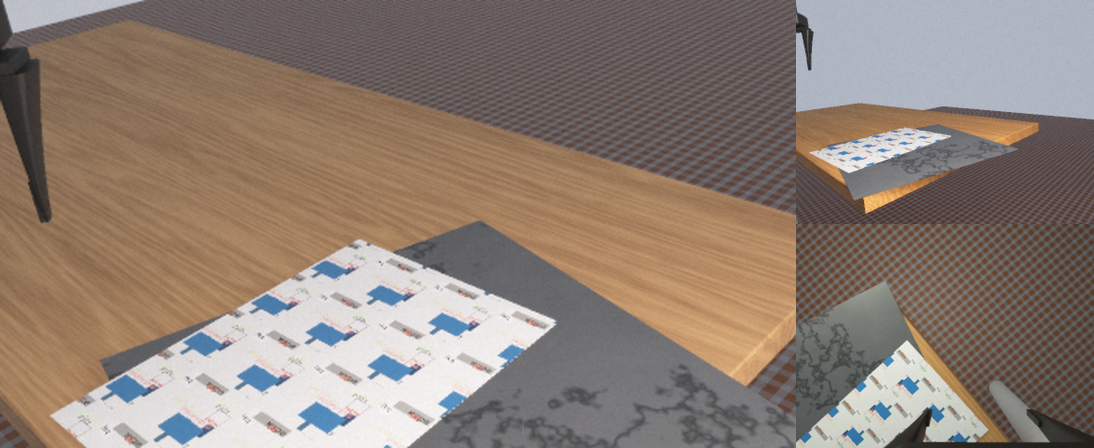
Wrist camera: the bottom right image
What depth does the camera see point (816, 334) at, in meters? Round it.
0.36 meters.
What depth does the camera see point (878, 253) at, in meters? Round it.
1.21 meters.
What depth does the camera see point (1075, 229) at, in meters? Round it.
1.15 meters.
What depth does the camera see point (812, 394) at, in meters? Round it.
0.36 meters.
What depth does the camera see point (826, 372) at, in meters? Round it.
0.36 meters.
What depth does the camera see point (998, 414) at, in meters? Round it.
1.15 meters.
